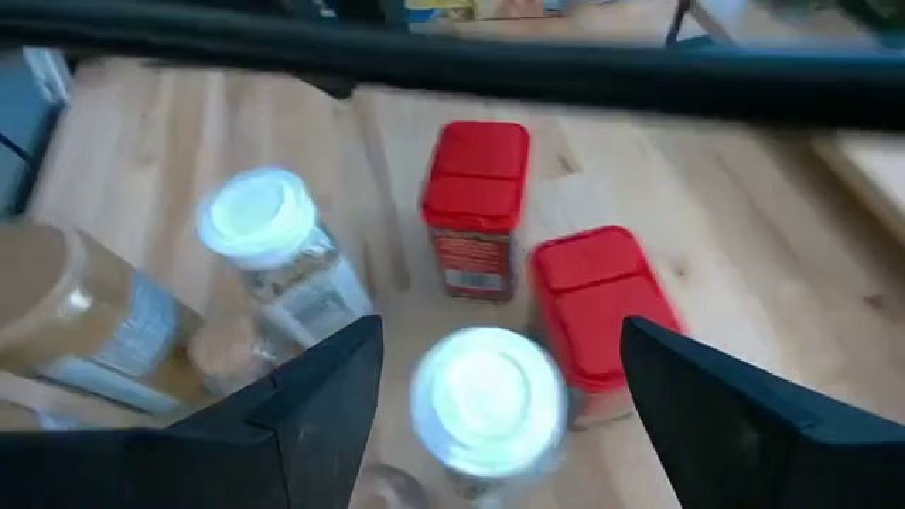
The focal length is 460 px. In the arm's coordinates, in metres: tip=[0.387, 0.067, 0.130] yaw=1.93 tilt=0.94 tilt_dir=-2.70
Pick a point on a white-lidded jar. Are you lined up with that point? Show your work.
White-lidded jar: at (487, 389)
Going straight down, the gripper lands at: (509, 380)
Error right in the image ≈ -0.007 m
Error up in the image ≈ -0.002 m
Image right, in the arm's axes = (cos(yaw), sin(yaw)) = (cos(1.93), sin(1.93)) = (-0.352, 0.936)
Image up, in the arm's axes = (-sin(yaw), cos(yaw)) = (-0.936, -0.352)
Move = error right × image right + error up × image up = -0.007 × (-0.352, 0.936) + (-0.002) × (-0.936, -0.352) = (0.004, -0.006) m
New position = tip + move = (0.387, 0.067) + (0.004, -0.006) = (0.391, 0.061) m
Distance to move = √(0.004² + (-0.006)²) = 0.007 m
Lined up (within 0.02 m)? 0.007 < 0.02, so yes
